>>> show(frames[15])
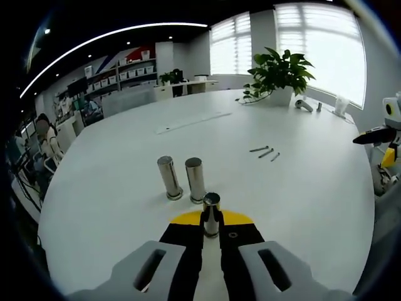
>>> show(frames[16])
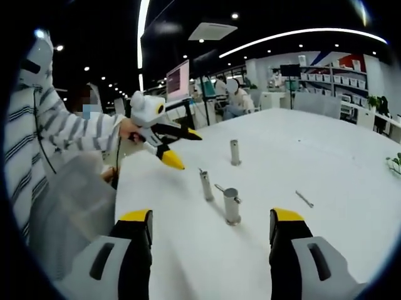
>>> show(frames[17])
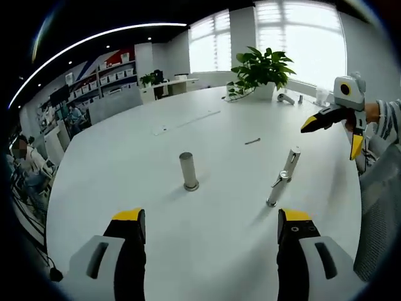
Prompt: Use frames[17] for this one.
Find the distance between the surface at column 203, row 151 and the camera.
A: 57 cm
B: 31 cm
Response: B

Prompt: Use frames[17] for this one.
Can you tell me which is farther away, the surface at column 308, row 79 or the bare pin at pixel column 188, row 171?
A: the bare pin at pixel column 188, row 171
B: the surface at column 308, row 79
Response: B

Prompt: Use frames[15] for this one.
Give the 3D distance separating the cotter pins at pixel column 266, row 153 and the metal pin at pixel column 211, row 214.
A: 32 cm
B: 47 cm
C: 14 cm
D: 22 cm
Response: D

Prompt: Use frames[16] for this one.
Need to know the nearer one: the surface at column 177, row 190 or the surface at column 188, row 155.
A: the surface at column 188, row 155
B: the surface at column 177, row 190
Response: B

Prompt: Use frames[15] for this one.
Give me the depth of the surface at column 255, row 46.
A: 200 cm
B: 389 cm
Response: A

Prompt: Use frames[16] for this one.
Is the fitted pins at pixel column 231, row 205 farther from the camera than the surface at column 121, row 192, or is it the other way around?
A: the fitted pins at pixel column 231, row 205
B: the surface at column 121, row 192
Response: B

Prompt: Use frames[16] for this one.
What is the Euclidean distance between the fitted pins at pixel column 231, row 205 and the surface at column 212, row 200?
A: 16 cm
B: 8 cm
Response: B

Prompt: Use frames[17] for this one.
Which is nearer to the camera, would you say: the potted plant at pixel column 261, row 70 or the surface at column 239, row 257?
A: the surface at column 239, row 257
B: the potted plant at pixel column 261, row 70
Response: A

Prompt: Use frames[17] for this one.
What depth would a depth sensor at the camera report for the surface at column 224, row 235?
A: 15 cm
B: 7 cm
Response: A

